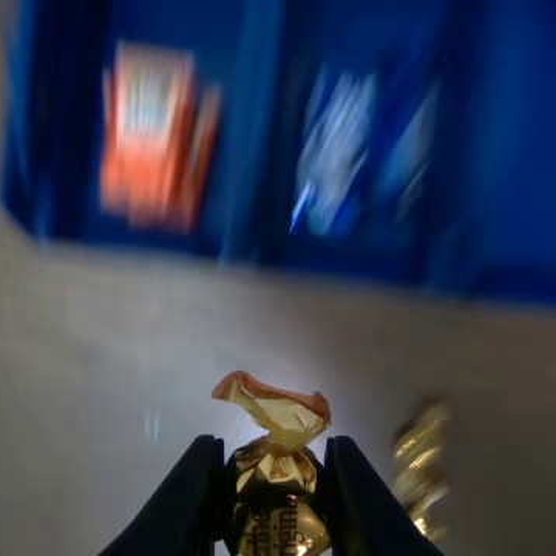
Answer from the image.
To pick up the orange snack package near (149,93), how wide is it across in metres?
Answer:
0.039m.
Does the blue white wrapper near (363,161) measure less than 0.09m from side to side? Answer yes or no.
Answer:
Yes.
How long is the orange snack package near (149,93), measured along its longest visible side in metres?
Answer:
0.095m.
